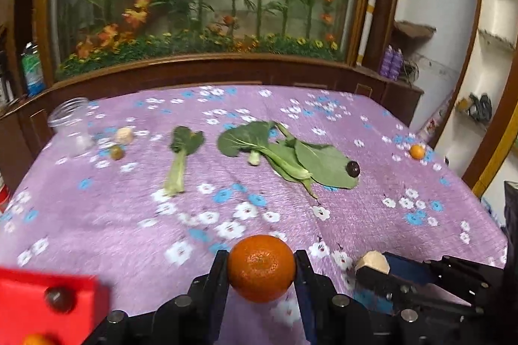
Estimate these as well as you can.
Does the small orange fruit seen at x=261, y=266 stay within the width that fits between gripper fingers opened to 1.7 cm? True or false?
false

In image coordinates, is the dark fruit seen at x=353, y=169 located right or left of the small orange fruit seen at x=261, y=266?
right

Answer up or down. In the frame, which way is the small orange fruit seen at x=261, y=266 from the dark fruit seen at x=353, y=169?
down

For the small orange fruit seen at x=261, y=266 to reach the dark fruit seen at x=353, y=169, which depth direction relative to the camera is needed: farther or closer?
farther

